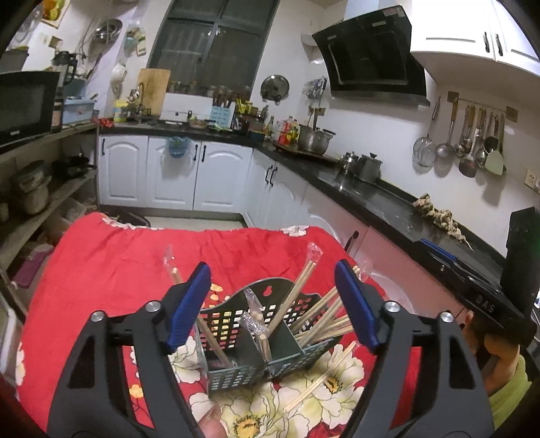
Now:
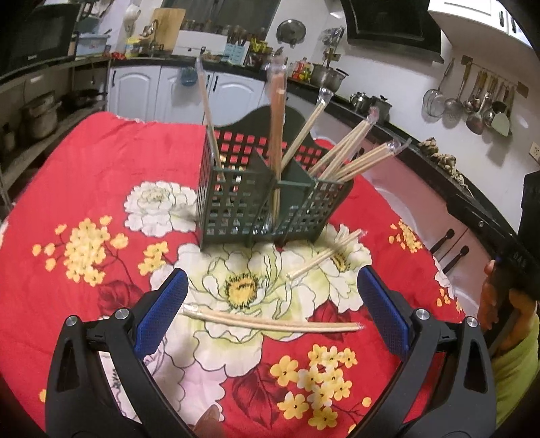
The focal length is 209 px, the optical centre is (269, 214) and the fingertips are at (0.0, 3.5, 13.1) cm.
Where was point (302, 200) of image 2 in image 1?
[293, 361]
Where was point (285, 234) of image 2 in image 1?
[281, 374]
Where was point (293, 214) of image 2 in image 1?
[286, 366]
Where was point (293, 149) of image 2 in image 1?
[281, 314]
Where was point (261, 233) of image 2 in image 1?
[260, 377]
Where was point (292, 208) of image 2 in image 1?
[285, 365]
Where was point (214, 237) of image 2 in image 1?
[219, 389]
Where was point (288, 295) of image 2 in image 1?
[286, 426]
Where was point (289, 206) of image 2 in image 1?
[282, 365]
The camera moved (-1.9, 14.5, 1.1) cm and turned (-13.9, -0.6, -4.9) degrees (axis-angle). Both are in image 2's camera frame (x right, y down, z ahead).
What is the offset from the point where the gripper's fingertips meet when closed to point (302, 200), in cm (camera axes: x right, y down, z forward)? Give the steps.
Match in image 1: (293, 361)
Lens distortion: too large to triangulate
Estimated depth: about 24.0 cm
Right of the camera = (x - centre x) * depth / focal length = (302 - 269) * 24.0 / 209 = 3.8 cm
Down from the camera = (y - centre y) * depth / focal length = (200 - 214) * 24.0 / 209 = -1.6 cm
From the fingertips = (right, down, depth) - fingertips = (3.8, -1.6, 24.0) - (0.0, 3.5, 13.1) = (3.8, -5.1, 10.9) cm
Is that point where the fingertips would close? no
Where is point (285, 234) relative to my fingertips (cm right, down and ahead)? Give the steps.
Match in image 1: (281, 374)
Lens distortion: too large to triangulate
Estimated depth: about 27.3 cm
Right of the camera = (x - centre x) * depth / focal length = (285 - 269) * 27.3 / 209 = 2.1 cm
Down from the camera = (y - centre y) * depth / focal length = (234 - 214) * 27.3 / 209 = 2.6 cm
From the fingertips = (right, down, depth) - fingertips = (2.1, 2.6, 27.3) - (0.0, 3.5, 13.1) = (2.1, -0.9, 14.2) cm
Is that point where the fingertips would close? no
